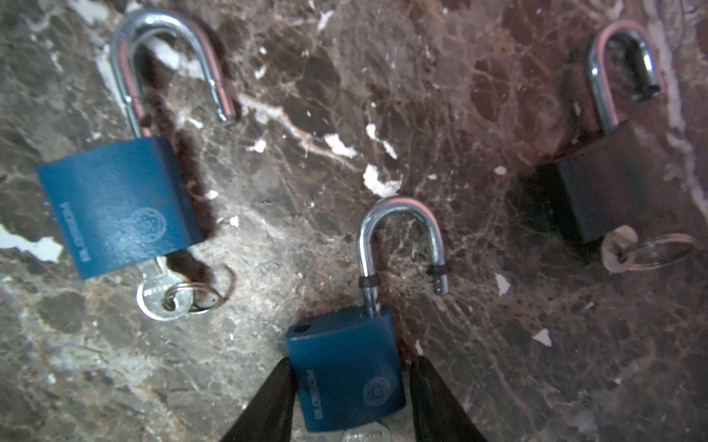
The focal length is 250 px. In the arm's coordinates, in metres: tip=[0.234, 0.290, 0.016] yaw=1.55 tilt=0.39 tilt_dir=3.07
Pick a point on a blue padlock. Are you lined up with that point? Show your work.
Blue padlock: pixel (341, 344)
Where the gripper would land: (348, 371)
Gap right in the picture ≈ -0.003 m
Gap up in the picture ≈ 0.015 m
Picture right, in the arm's axes = (cos(yaw), sin(yaw)) = (cos(1.55), sin(1.55)) = (0.021, 1.000)
Picture up, in the arm's axes = (-sin(yaw), cos(yaw)) = (-1.000, 0.021)
Move = gap right × picture right + gap up × picture up = -0.003 × (0.021, 1.000) + 0.015 × (-1.000, 0.021) = (-0.015, -0.003) m
Goal = tip + move = (0.234, 0.290) + (-0.015, -0.003) = (0.219, 0.287) m
Length of the move = √((-0.015)² + (-0.003)²) = 0.015 m
Lined up (within 0.02 m)? 0.015 < 0.02, so yes
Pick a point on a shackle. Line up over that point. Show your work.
Shackle: pixel (400, 204)
Where the gripper would land: (348, 371)
Gap right in the picture ≈ 0.019 m
Gap up in the picture ≈ 0.058 m
Picture right, in the arm's axes = (cos(yaw), sin(yaw)) = (cos(1.55), sin(1.55)) = (0.021, 1.000)
Picture up, in the arm's axes = (-sin(yaw), cos(yaw)) = (-1.000, 0.021)
Move = gap right × picture right + gap up × picture up = 0.019 × (0.021, 1.000) + 0.058 × (-1.000, 0.021) = (-0.058, 0.020) m
Goal = tip + move = (0.234, 0.290) + (-0.058, 0.020) = (0.176, 0.310) m
Length of the move = √((-0.058)² + 0.020²) = 0.061 m
Lined up to begin with (within 0.02 m)? 0.061 ≥ 0.02, so no
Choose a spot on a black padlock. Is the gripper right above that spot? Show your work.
Black padlock: pixel (601, 183)
Where the gripper would land: (348, 371)
Gap right in the picture ≈ 0.083 m
Gap up in the picture ≈ 0.066 m
Picture right, in the arm's axes = (cos(yaw), sin(yaw)) = (cos(1.55), sin(1.55)) = (0.021, 1.000)
Picture up, in the arm's axes = (-sin(yaw), cos(yaw)) = (-1.000, 0.021)
Move = gap right × picture right + gap up × picture up = 0.083 × (0.021, 1.000) + 0.066 × (-1.000, 0.021) = (-0.064, 0.084) m
Goal = tip + move = (0.234, 0.290) + (-0.064, 0.084) = (0.170, 0.374) m
Length of the move = √((-0.064)² + 0.084²) = 0.106 m
Lined up (within 0.02 m)? 0.106 ≥ 0.02, so no
